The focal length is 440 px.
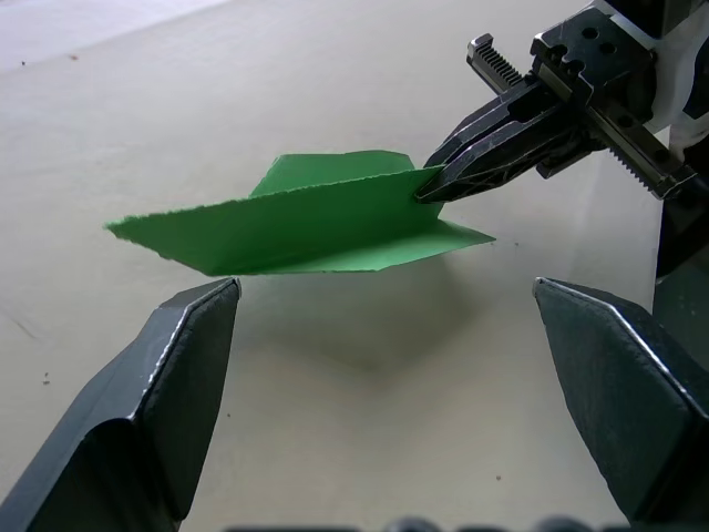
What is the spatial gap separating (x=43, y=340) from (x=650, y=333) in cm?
17.0

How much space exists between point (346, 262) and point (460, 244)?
56 mm

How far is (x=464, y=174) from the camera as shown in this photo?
7.15 inches

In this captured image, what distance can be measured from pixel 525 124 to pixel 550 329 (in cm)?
11.2

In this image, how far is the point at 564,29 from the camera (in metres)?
0.173

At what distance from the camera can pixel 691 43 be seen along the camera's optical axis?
0.156m

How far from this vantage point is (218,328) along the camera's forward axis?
88mm

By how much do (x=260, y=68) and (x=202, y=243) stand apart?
17.2cm

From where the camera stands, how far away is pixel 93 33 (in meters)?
0.235

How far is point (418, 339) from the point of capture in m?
0.188

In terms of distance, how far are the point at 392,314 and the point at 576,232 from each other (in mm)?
145

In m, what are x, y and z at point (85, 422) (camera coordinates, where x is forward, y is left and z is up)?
(0.057, 0.036, -0.021)

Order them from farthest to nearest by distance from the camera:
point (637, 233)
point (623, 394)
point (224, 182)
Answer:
point (637, 233) > point (224, 182) > point (623, 394)

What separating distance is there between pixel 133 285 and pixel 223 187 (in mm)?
59

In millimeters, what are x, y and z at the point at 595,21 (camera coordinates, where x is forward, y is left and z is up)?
(171, -95, 97)

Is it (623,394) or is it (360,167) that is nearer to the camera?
(623,394)

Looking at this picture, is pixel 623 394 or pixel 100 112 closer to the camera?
pixel 623 394

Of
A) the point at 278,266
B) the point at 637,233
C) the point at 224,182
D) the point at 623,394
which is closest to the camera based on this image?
the point at 623,394

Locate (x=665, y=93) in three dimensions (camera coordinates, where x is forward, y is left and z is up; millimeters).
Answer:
(171, -123, 68)

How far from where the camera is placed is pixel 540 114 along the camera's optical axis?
182 millimetres

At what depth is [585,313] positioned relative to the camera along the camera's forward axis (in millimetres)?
83

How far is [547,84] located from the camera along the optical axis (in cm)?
18.0

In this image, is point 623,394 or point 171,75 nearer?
point 623,394
